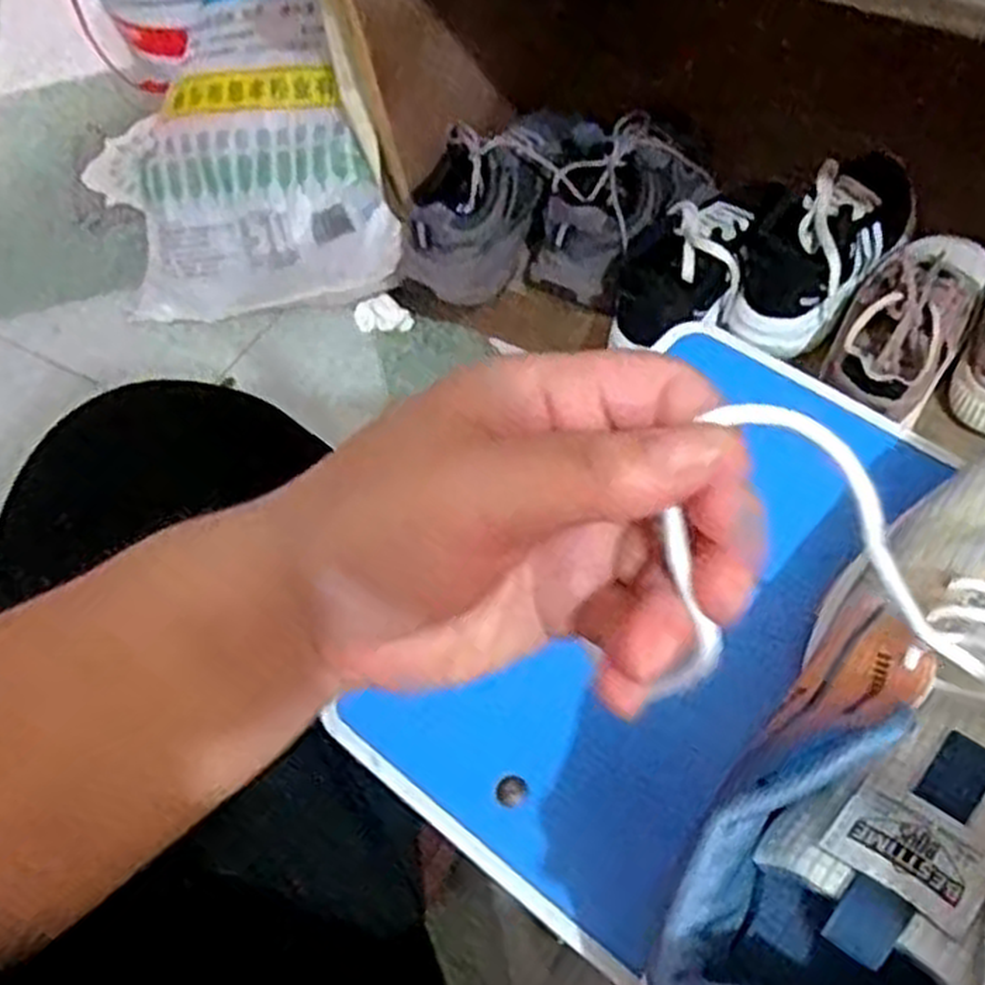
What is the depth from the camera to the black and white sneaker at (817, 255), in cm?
83.2
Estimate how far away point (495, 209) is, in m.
0.848
